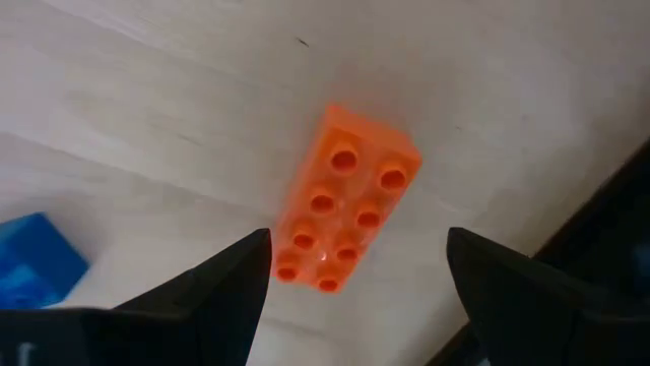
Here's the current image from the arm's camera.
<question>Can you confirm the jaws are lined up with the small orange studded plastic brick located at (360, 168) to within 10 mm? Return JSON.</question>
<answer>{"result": false}</answer>
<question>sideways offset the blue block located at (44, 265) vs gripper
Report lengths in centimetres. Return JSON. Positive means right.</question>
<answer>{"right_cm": -12.9}</answer>
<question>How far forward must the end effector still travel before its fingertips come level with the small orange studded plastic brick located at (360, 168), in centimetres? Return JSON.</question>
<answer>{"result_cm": 0.6}</answer>
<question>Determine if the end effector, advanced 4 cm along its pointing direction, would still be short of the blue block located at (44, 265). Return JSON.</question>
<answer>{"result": false}</answer>
